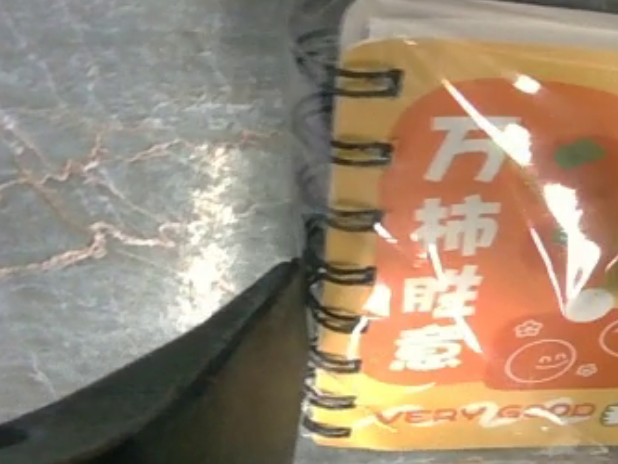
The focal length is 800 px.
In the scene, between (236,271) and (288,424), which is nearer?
(288,424)

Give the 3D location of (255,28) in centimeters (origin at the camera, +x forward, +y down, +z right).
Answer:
(12.1, -3.0, -0.8)

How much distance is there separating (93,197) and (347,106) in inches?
2.25

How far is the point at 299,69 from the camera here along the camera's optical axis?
0.125 m

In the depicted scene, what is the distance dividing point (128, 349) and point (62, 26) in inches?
3.10

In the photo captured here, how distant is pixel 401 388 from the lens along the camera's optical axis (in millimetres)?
159

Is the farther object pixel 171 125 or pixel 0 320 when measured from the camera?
pixel 0 320

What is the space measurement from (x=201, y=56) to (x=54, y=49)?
0.021 meters

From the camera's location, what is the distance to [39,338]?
0.598ft

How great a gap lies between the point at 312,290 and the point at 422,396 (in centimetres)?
3.6

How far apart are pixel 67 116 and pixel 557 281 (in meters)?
0.085

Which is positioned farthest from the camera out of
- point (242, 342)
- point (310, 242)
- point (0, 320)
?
point (0, 320)

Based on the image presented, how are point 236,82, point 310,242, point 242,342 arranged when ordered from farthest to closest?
point 310,242
point 236,82
point 242,342

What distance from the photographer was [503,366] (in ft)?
0.504

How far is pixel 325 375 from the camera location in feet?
0.519

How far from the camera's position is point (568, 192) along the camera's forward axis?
0.396 feet

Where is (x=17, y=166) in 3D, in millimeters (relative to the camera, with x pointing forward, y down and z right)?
(148, -11, -47)

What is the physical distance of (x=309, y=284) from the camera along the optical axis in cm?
14.4

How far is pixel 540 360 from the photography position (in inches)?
5.98

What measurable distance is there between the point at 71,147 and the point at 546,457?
0.443 feet

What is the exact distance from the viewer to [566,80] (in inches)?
4.17

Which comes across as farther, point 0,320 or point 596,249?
point 0,320

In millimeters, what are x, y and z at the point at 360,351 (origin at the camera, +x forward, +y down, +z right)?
(152, 22, 10)
